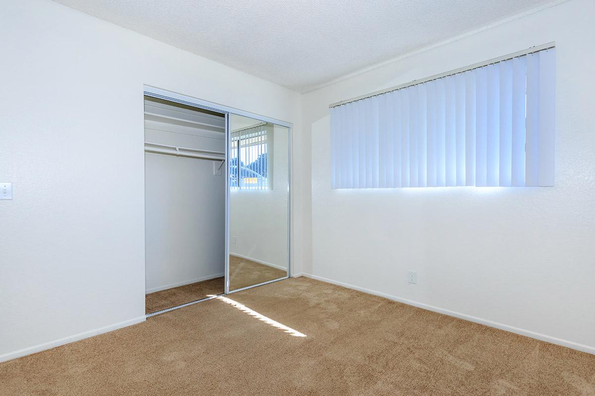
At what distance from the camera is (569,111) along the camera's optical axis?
230 cm

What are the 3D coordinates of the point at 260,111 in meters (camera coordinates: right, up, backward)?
(-0.47, 1.09, -3.87)

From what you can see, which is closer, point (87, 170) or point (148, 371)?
point (148, 371)

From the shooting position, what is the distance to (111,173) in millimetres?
2619

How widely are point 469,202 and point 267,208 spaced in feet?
7.48

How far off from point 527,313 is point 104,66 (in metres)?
4.03

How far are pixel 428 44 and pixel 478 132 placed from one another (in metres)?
1.03

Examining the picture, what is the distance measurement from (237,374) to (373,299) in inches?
73.4

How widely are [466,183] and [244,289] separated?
269 cm

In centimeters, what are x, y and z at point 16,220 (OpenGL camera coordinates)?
(-200, -16, -218)

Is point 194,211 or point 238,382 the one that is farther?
point 194,211

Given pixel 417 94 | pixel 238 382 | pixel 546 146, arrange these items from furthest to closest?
pixel 417 94 → pixel 546 146 → pixel 238 382

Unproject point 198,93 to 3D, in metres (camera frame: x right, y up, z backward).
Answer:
(-1.04, 1.09, -3.21)

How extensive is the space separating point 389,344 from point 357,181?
186 cm

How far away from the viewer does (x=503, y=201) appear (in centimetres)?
261

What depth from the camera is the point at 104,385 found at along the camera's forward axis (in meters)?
1.87

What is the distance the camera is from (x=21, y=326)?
2195mm

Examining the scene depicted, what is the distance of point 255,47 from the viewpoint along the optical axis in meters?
3.04

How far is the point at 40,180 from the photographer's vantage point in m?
2.28

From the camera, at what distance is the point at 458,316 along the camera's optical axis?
287 centimetres

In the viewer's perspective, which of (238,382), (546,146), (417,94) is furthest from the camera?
(417,94)

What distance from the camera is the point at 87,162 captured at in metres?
2.49
